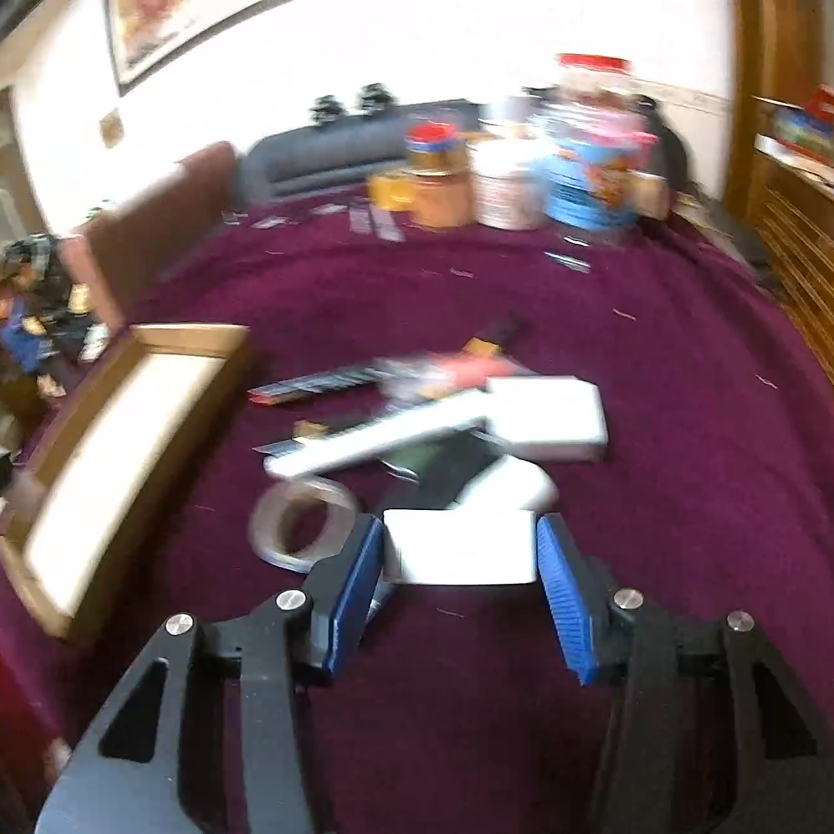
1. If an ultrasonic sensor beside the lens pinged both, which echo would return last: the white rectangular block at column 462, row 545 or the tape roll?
the tape roll
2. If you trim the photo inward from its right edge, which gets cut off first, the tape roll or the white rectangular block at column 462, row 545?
the white rectangular block
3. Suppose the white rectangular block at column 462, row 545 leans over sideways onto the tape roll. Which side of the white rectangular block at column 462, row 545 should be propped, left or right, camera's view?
left
